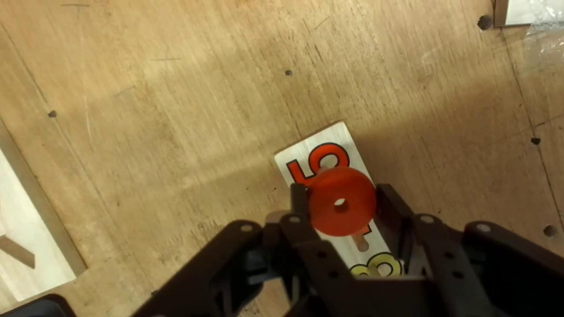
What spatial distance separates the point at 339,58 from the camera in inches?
8.62

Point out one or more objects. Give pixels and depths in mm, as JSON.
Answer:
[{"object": "red block", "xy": [342, 223], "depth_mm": 163}, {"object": "peg board", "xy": [339, 133], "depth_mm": 227}]

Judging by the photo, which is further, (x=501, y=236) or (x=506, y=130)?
(x=506, y=130)

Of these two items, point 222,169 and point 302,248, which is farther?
point 222,169

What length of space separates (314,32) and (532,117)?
0.530 ft

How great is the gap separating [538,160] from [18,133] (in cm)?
37.2

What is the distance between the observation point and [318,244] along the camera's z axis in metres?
0.102

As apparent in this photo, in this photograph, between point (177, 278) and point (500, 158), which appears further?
point (500, 158)

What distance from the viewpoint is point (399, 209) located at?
0.448ft

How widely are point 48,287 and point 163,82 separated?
0.569ft

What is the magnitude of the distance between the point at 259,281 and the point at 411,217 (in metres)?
0.064

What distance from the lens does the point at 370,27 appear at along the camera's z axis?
21.5cm

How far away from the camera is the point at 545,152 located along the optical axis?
9.00 inches

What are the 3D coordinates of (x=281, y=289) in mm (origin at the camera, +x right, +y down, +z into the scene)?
(-1, 100, 251)

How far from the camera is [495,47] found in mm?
216

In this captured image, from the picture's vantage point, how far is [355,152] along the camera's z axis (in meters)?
0.228

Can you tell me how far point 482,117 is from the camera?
22.5 cm

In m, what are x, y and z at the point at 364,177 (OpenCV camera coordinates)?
(0.040, 0.008, 0.160)
